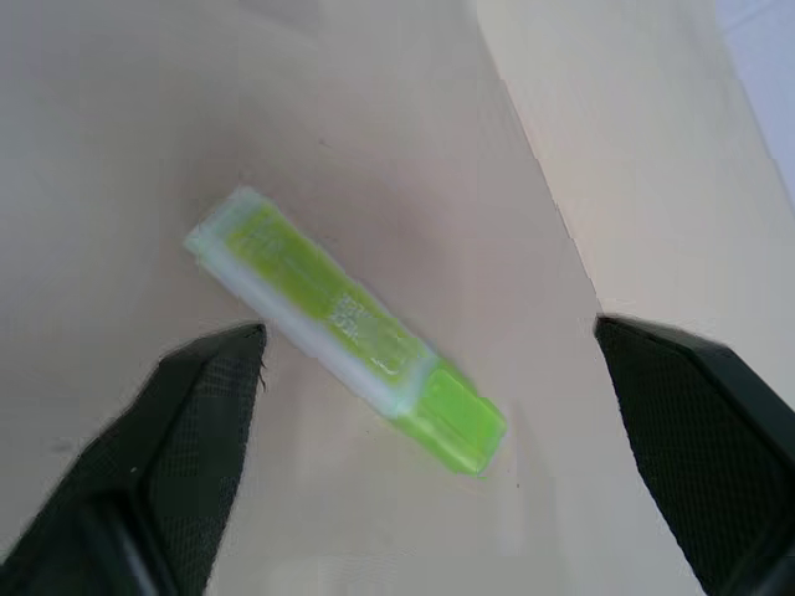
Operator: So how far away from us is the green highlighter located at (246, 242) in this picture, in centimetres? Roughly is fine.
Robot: It's 15 centimetres away.
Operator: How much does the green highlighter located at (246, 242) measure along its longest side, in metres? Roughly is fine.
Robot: Best guess, 0.13 metres.
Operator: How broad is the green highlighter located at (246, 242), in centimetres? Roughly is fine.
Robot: Approximately 3 centimetres.
